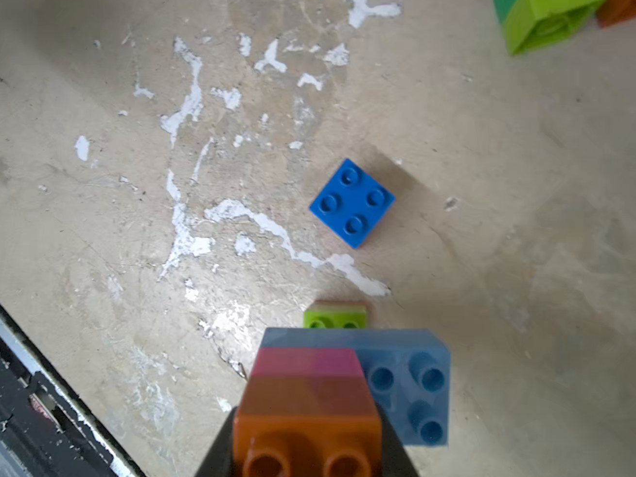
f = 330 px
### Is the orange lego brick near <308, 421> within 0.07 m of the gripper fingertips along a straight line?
yes

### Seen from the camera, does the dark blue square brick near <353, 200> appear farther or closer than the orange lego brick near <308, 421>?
farther

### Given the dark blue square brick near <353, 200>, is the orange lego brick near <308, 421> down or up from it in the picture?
down

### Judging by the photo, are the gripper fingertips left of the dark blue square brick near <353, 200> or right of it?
left

